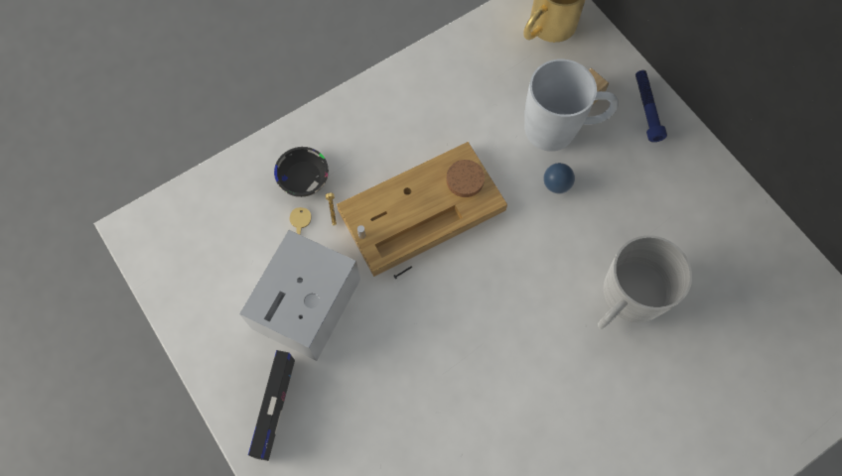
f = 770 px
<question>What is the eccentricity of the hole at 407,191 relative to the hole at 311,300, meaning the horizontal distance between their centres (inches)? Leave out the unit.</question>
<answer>8</answer>
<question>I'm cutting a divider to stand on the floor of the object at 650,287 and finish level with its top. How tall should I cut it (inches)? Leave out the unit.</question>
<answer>3</answer>
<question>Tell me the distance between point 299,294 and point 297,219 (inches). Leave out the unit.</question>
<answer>5</answer>
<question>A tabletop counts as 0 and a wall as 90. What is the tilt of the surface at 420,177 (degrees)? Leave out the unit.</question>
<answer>0</answer>
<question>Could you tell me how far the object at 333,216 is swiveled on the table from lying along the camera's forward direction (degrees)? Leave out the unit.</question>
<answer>11</answer>
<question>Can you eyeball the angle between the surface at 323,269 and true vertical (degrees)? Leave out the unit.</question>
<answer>90</answer>
